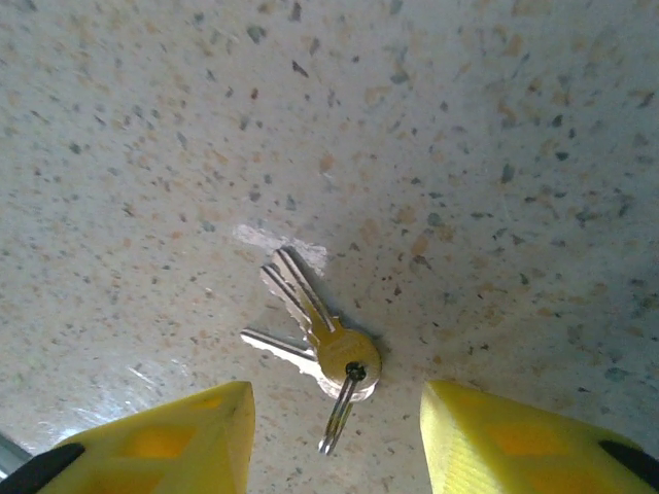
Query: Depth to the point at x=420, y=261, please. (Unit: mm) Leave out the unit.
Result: 85
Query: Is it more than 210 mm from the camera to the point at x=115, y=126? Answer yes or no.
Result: no
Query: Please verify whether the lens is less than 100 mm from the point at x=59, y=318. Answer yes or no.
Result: no
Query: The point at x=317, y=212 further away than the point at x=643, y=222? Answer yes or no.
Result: yes
